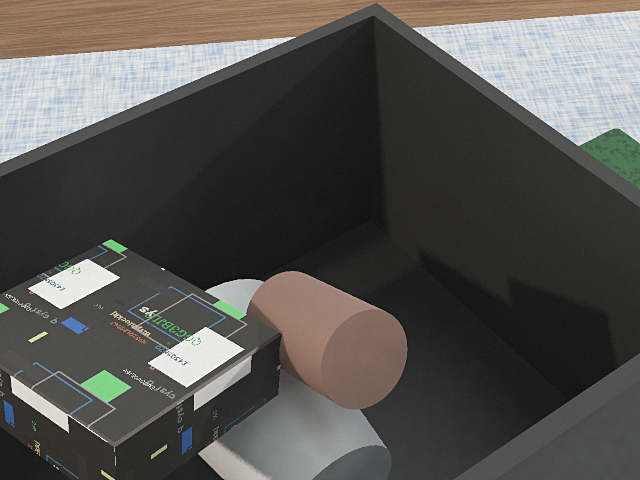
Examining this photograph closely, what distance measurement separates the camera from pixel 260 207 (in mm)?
467

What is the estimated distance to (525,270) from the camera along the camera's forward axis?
42.8 centimetres

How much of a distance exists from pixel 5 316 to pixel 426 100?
0.618 ft

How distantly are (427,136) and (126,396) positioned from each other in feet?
0.614

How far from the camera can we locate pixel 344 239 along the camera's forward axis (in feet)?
1.683

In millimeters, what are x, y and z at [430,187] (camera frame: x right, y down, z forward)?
(48, -23, 462)

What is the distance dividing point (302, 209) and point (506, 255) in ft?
0.328

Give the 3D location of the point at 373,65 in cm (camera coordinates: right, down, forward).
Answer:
(2.3, -7.5, 45.7)

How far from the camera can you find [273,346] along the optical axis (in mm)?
348

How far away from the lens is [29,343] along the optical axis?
0.335m

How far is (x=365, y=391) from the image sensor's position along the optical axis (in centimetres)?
34.2

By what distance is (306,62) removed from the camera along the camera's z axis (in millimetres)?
432

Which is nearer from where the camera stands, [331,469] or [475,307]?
[331,469]

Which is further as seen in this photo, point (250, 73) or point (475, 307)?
point (475, 307)

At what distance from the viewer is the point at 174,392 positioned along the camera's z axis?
1.049 ft

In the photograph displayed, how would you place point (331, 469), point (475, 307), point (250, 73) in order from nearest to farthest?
point (331, 469) → point (250, 73) → point (475, 307)

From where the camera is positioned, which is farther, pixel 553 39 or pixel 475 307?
pixel 553 39

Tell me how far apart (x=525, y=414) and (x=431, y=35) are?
278 millimetres

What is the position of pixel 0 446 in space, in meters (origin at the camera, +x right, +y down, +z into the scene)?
(-0.130, 0.084, 0.434)

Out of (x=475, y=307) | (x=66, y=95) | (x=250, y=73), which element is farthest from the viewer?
(x=66, y=95)

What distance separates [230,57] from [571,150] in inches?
11.66

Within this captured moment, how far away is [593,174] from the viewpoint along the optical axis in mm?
368

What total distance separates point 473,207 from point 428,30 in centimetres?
23.0
